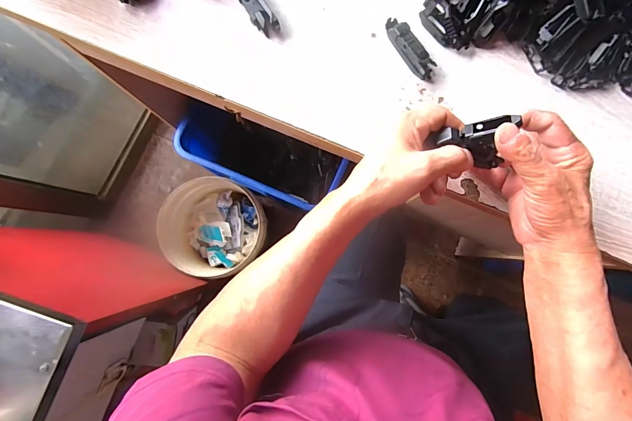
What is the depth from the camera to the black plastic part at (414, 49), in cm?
36.6
